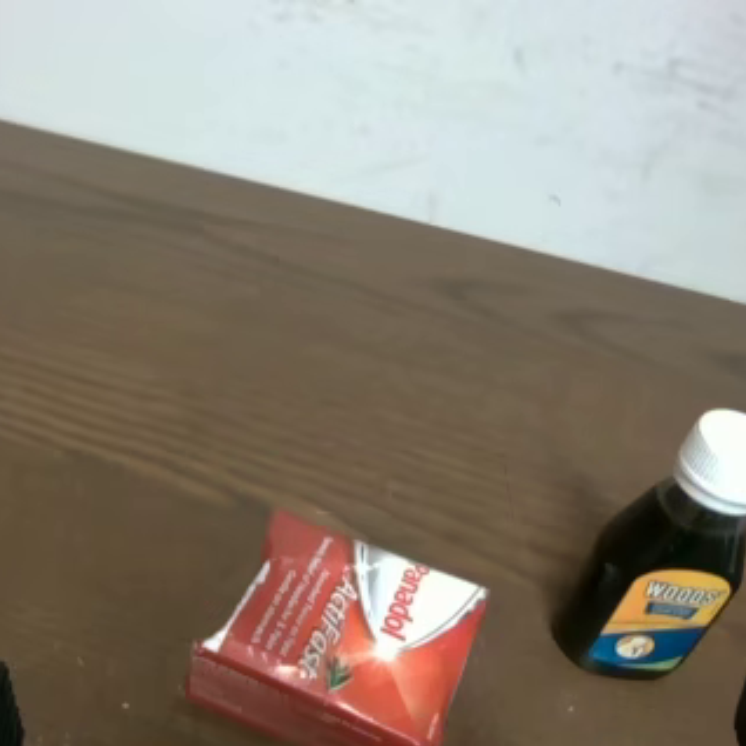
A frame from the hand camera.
Determine the physical width of the red box. Measure in m. Return JSON.
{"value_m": 0.074}
What's the camera's distance to the small dark bottle, in m? Return JSON.
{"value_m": 0.262}
Report the depth value at the white cap. Measure in m. Return JSON.
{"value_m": 0.233}
